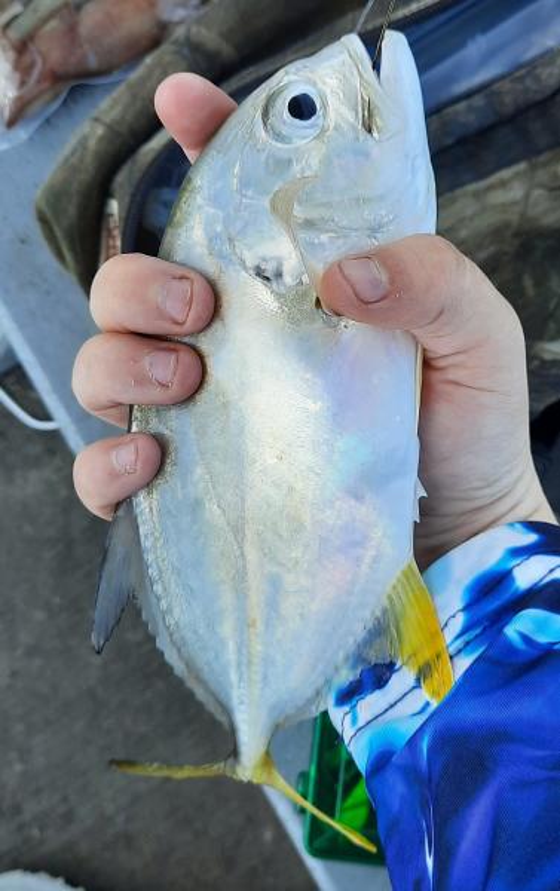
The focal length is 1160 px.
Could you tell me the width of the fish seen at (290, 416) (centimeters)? The fish seen at (290, 416) measures 6.6 cm across.
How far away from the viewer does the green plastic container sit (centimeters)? In camera coordinates, the green plastic container has a depth of 41.9 cm.
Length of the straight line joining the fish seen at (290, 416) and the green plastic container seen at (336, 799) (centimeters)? The real-world distance between the fish seen at (290, 416) and the green plastic container seen at (336, 799) is approximately 20.1 cm.
